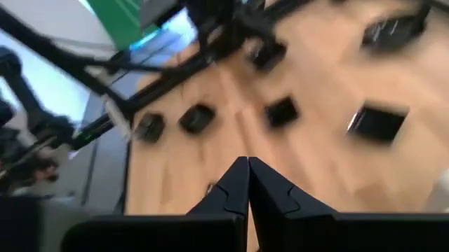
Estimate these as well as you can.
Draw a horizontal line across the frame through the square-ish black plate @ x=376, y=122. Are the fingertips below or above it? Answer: Below
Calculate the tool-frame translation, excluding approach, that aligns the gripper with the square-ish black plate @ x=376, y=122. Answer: Right by 0.211 meters; down by 0.059 meters
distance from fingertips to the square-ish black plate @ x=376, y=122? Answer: Approx. 0.313 meters
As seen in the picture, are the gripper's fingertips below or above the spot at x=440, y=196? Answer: Above
